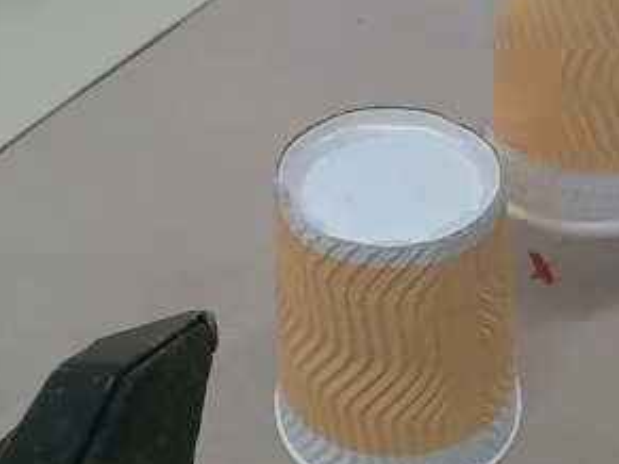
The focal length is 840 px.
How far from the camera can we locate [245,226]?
0.30 m

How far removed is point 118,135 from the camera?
0.35 meters

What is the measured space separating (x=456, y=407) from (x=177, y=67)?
236mm

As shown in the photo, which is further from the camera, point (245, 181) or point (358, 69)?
point (358, 69)

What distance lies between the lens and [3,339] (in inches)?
10.82

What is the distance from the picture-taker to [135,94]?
37.3 cm

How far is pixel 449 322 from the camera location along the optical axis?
0.617ft

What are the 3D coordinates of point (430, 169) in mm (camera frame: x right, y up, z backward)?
(28, 14, -192)

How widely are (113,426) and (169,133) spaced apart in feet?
0.93

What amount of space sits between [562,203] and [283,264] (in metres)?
0.09

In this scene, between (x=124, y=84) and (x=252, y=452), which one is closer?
(x=252, y=452)

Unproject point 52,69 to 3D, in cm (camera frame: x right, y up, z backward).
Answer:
(-11.1, 7.1, -39.4)

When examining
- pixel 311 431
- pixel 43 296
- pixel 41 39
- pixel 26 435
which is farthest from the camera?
pixel 41 39

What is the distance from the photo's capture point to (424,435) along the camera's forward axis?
206mm

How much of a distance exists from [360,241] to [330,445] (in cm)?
6.4

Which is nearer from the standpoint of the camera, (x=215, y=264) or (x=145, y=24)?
(x=215, y=264)

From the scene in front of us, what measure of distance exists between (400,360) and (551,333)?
3.06 inches

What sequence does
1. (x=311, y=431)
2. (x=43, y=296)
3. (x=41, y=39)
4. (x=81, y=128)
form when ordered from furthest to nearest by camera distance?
1. (x=41, y=39)
2. (x=81, y=128)
3. (x=43, y=296)
4. (x=311, y=431)

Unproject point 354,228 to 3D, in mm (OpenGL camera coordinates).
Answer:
(10, 0, -180)

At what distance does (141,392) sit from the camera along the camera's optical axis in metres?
0.08

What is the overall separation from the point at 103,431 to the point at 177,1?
1.264ft

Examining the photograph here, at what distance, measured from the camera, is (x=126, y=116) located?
0.36 metres

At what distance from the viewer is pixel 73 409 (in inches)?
2.93
